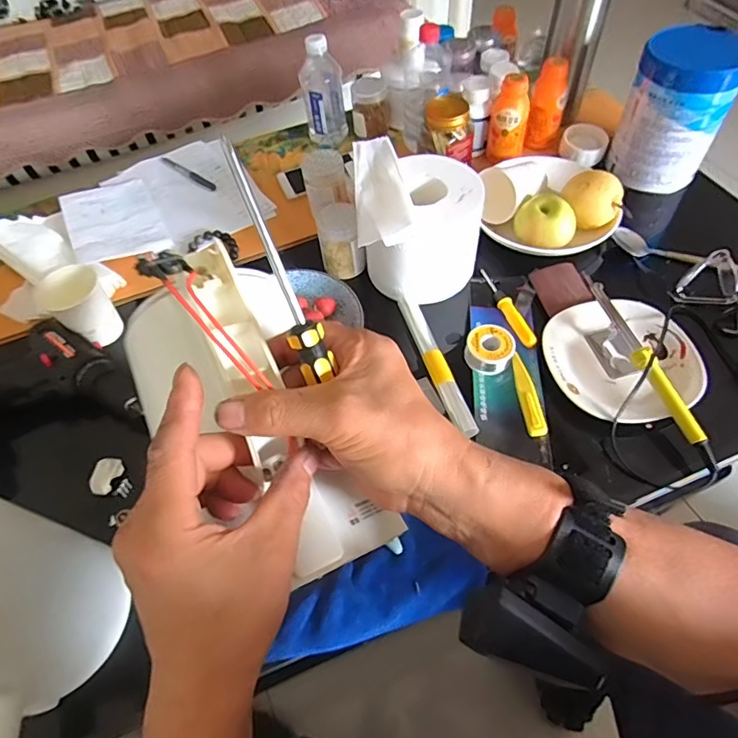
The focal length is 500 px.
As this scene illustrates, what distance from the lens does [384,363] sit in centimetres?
27.3

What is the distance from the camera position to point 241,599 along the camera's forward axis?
9.24 inches

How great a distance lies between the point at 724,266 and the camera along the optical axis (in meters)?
0.602

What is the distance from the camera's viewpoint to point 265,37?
1193 mm

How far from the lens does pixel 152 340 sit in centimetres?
38.2

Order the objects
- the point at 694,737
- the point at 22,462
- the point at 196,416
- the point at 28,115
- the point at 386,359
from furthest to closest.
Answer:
the point at 28,115 > the point at 22,462 > the point at 694,737 > the point at 386,359 > the point at 196,416

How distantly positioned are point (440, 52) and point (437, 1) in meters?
0.672

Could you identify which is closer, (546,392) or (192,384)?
(192,384)

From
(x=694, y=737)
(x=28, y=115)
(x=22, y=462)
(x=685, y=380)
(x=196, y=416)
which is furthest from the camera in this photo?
(x=28, y=115)

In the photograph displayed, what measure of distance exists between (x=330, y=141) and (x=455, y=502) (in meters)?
0.720

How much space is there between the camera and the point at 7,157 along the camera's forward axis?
1126 mm

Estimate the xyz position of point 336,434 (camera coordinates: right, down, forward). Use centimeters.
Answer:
(-1.6, 3.2, 24.4)

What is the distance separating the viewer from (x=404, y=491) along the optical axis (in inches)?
10.20

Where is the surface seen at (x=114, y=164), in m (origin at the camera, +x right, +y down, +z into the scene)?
(-0.624, -0.501, 1.228)

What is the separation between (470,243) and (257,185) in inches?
14.64

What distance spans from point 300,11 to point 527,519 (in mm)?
1385

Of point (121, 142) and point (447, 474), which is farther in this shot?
point (121, 142)

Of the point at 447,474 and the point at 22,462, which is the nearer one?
the point at 447,474

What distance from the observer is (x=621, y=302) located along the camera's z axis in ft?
1.968

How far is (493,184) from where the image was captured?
64.2 cm

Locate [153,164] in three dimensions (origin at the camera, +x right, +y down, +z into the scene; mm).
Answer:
(-353, -336, 819)

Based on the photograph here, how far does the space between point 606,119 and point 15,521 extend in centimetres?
92.4

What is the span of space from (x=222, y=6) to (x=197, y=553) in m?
1.498
